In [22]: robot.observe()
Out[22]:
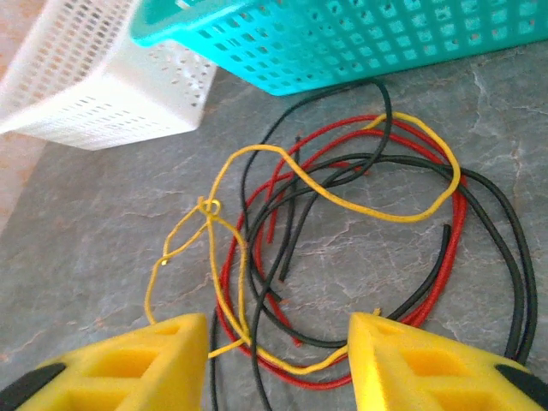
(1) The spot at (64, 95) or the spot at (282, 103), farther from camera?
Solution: spot at (282, 103)
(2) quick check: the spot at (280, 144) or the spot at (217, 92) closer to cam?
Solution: spot at (280, 144)
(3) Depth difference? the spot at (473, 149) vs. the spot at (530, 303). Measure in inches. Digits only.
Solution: 1.5
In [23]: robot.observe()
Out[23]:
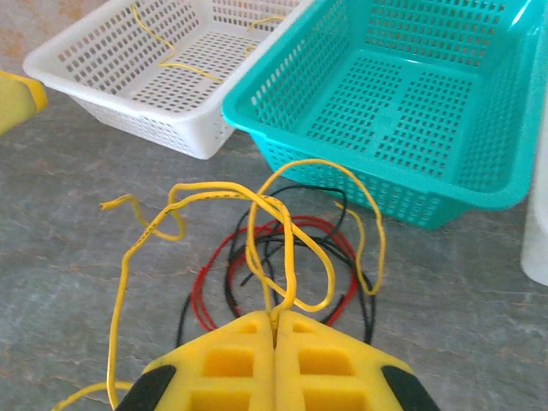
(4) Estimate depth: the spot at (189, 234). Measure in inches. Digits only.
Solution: 14.2
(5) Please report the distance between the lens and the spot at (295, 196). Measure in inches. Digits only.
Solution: 14.9
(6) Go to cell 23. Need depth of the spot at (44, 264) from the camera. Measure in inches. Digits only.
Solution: 13.9
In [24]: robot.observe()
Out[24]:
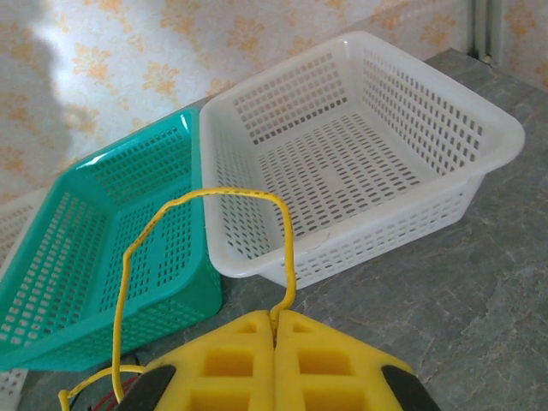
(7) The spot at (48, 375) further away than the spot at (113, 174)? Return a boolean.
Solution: false
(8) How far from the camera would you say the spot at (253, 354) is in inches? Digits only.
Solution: 2.7
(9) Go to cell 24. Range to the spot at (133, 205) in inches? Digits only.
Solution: 23.0
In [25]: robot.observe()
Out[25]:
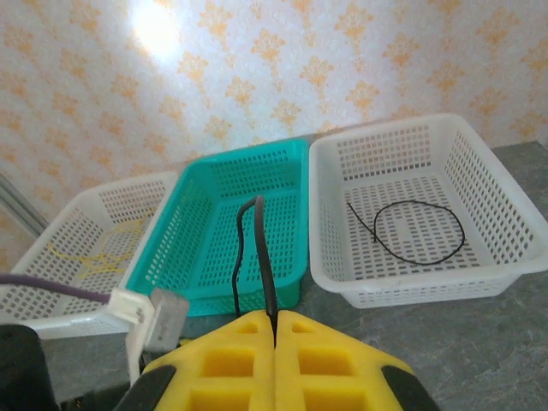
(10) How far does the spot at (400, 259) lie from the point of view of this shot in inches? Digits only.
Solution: 19.6
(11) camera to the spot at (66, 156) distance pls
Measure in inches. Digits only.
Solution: 29.4
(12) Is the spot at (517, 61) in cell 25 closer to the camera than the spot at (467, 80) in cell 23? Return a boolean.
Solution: false
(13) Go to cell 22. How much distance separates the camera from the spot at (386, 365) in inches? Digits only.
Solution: 2.6
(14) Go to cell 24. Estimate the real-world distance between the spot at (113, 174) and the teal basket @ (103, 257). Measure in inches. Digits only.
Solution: 5.5
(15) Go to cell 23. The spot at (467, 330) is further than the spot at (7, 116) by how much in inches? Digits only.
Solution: 5.6
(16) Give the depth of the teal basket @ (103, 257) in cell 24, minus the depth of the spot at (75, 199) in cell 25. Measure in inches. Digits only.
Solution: -8.5
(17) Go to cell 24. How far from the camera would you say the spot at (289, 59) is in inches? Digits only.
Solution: 19.6
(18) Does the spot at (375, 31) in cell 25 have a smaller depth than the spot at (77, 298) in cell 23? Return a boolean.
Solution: false
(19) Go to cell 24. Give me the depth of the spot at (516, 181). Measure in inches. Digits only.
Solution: 13.3
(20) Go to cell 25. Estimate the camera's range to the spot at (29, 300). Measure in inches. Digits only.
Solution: 22.9
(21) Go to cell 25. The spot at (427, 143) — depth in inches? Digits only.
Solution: 23.9
